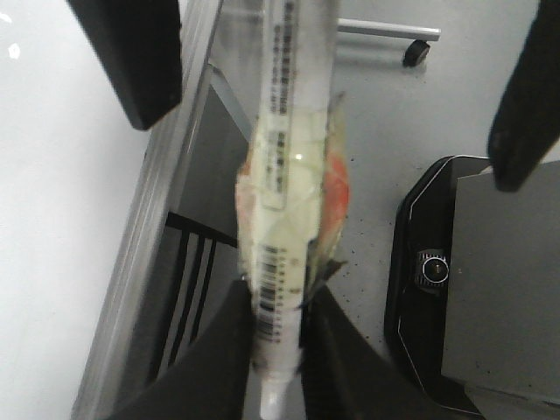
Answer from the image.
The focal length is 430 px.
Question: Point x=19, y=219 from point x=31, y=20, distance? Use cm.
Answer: 9.2

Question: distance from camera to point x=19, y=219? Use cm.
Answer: 19.8

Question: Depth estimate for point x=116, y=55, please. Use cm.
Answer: 9.6

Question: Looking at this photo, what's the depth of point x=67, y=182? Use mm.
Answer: 212

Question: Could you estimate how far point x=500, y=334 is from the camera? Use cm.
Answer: 61.4

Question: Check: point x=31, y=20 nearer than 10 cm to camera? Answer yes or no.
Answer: No.

